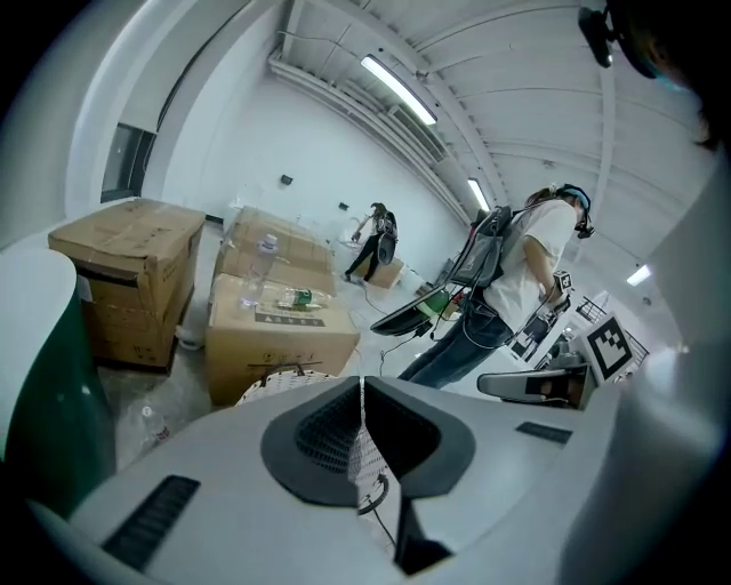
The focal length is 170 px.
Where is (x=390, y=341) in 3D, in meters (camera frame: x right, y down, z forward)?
(0.291, 0.483, 1.691)

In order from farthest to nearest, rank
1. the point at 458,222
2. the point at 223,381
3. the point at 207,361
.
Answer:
the point at 458,222 > the point at 223,381 > the point at 207,361

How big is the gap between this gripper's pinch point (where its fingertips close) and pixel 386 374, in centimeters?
126.0

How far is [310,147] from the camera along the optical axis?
2155mm

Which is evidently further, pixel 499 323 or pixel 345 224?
pixel 345 224

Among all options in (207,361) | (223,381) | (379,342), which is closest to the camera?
(207,361)

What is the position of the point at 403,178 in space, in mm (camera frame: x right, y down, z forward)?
(871, -2349, 3091)

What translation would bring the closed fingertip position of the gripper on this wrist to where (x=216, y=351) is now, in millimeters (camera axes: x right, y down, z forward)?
(-404, 106, 267)

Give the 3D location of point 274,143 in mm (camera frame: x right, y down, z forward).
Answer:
(-1266, -2203, 1886)

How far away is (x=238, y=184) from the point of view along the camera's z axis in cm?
193.5

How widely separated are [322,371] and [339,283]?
180.4 centimetres

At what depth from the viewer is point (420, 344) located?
6.416 feet

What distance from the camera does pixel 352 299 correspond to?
2.12 m

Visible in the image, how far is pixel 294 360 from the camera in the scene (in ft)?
1.80

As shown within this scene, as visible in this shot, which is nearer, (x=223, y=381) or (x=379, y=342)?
(x=223, y=381)

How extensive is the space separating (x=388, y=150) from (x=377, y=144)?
0.24 meters

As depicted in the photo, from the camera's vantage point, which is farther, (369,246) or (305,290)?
(369,246)

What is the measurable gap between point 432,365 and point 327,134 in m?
3.31

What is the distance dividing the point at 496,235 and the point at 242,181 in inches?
117.94

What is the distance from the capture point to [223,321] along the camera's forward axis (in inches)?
15.00

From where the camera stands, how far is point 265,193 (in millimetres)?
2215

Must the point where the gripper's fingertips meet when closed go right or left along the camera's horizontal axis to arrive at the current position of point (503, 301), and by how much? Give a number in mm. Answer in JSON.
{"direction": "right", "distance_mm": 505}

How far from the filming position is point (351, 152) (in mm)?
2445

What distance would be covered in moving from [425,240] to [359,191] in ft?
7.18

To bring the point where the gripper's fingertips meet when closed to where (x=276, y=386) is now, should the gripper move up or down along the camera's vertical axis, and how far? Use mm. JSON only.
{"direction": "down", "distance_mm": 200}

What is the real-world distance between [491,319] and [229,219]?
2746mm

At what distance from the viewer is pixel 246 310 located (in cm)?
46.6
